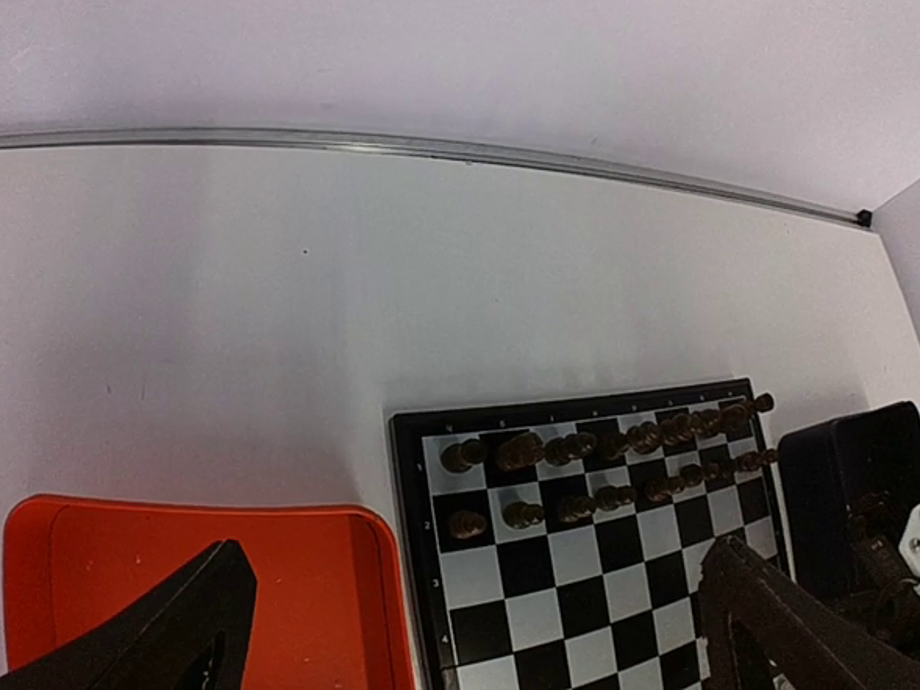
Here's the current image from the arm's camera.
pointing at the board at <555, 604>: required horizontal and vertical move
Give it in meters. 0.045m to the right, 0.178m down.
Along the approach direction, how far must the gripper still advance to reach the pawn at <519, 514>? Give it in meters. 0.132m.
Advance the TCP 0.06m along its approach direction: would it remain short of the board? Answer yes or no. Yes.
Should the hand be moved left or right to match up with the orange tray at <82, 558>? Left.
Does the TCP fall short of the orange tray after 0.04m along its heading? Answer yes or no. Yes.
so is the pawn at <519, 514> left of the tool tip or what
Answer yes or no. No.
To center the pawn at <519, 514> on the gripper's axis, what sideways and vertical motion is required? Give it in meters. 0.023m to the right, 0.125m down.
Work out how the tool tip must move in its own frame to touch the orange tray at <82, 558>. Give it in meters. 0.206m to the left, 0.118m down, 0.065m forward.
